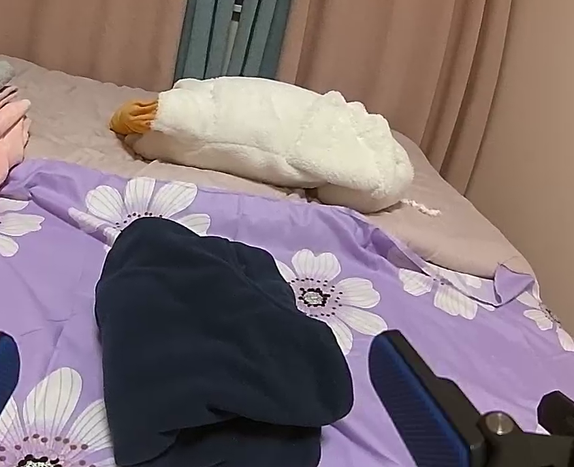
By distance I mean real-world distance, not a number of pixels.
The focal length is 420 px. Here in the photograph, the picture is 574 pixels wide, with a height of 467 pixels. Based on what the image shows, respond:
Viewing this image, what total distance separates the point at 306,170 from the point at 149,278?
0.43 metres

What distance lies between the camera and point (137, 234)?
460 mm

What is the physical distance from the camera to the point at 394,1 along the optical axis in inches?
51.81

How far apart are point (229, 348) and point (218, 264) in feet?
0.35

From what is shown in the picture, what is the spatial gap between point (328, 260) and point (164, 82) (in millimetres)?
975

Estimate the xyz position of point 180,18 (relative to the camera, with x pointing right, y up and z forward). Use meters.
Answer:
(-0.334, 0.731, 1.260)

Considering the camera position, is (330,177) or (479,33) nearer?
(330,177)

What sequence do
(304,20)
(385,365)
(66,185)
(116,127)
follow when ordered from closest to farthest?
(385,365) → (66,185) → (116,127) → (304,20)

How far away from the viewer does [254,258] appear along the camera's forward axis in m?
0.48

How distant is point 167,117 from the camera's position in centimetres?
72.7

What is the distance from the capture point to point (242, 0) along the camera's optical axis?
1274 millimetres

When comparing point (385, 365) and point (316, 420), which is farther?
point (316, 420)

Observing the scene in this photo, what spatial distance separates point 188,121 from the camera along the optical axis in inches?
29.29

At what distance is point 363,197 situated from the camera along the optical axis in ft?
2.60

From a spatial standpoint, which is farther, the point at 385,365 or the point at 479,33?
the point at 479,33

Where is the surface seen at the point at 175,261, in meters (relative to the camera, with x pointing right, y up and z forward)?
(-0.114, -0.029, 0.421)

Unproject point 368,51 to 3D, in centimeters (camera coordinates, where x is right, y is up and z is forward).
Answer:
(31.6, 63.8, 139.5)

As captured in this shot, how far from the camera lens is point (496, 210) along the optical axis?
1526 mm

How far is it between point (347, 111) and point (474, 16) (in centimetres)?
103.5

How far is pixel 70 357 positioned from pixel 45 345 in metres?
0.03

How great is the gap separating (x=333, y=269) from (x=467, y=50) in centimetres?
124.1

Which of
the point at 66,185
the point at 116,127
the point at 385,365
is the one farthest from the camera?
the point at 116,127

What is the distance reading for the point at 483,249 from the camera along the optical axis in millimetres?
846
